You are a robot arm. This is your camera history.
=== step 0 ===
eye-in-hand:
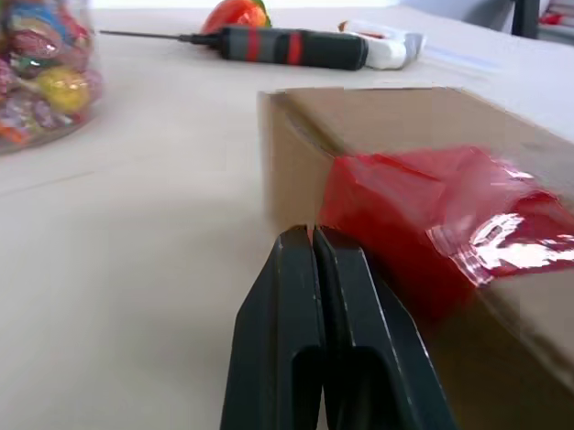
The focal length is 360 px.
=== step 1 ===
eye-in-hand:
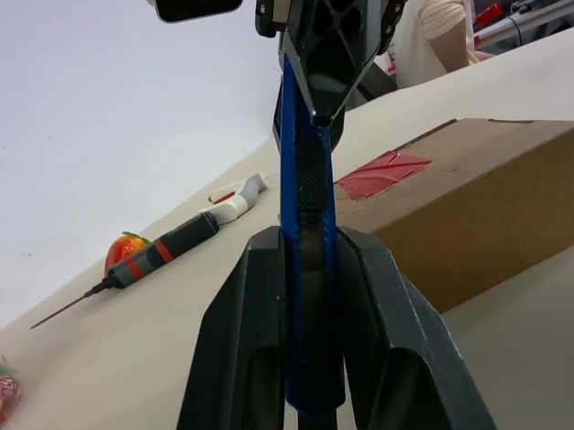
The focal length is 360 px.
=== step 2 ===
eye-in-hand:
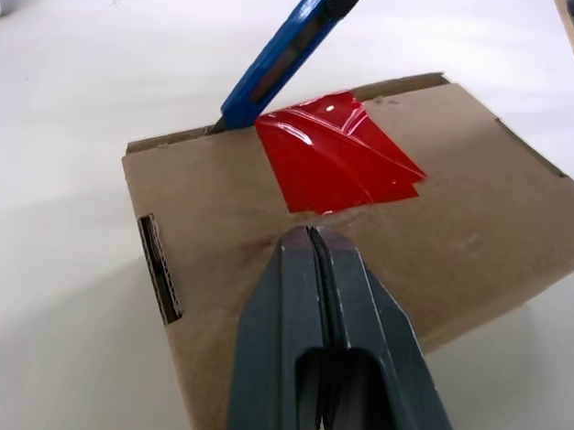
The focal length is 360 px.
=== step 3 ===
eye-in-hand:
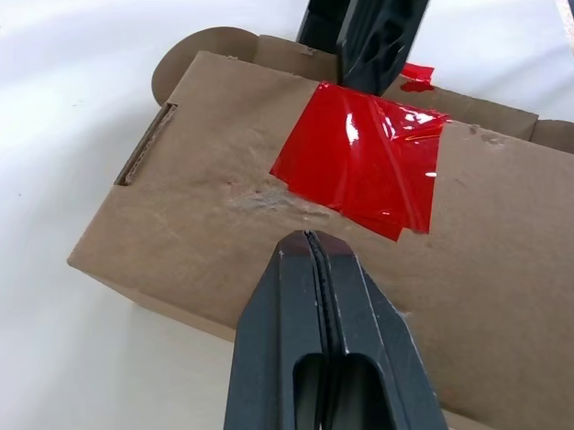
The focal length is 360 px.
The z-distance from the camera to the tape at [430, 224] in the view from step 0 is 7.3 cm.
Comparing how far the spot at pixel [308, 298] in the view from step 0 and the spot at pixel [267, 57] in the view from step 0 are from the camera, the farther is the spot at pixel [267, 57] in the view from step 0.
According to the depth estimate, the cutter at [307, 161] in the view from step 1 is 9.7 cm from the camera.
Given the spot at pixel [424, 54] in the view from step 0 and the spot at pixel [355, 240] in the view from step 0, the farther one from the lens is the spot at pixel [424, 54] in the view from step 0.
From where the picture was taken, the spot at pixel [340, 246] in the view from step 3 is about 8.7 cm away.
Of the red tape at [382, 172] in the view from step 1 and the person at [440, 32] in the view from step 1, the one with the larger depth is the person.
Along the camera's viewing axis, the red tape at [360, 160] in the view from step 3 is 11.4 cm out.
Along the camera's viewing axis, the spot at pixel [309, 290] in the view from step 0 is 6.5 cm out.
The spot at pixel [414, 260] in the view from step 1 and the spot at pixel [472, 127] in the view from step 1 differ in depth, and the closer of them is the spot at pixel [414, 260] in the view from step 1.
